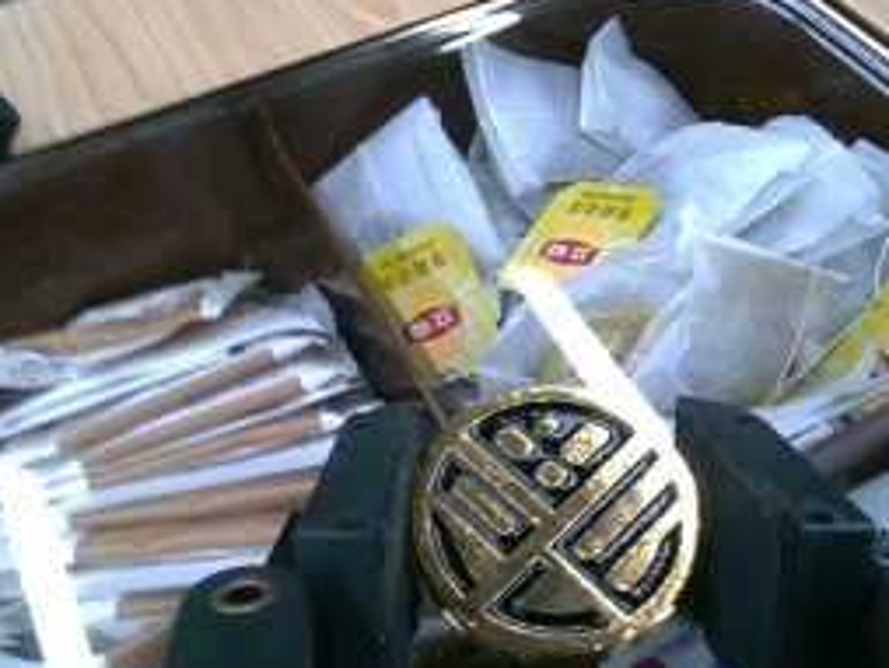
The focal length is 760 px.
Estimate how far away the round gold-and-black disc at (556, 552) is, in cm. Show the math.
Physical size ≈ 3.1 cm
Edge pixels: (556, 389), (556, 655)
Size in pixels = 655 − 389 = 266 px
Distance = focal length × physical size / size in pixels = 760 × 3.1 / 266 = 8.9 cm
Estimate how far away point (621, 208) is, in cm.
15.9
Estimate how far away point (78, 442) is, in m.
0.144
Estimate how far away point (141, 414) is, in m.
0.146
